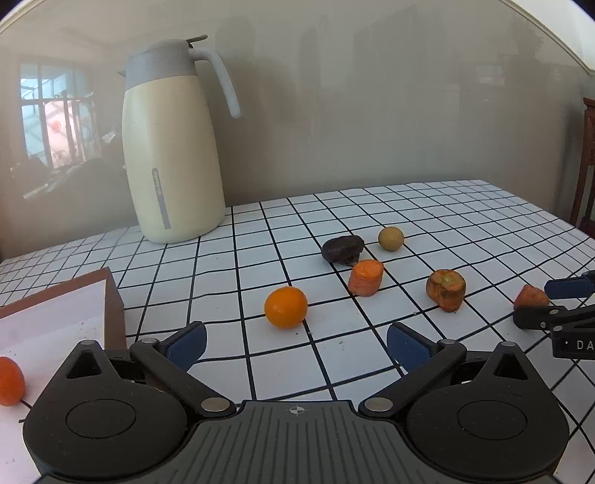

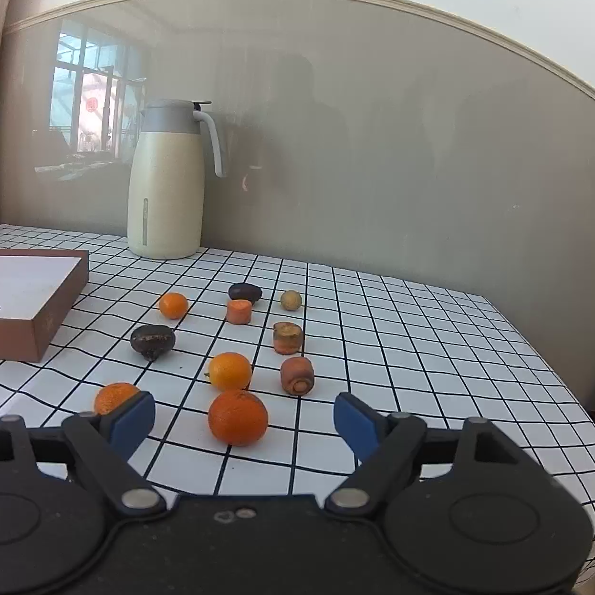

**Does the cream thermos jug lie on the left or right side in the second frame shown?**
left

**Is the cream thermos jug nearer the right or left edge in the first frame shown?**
left

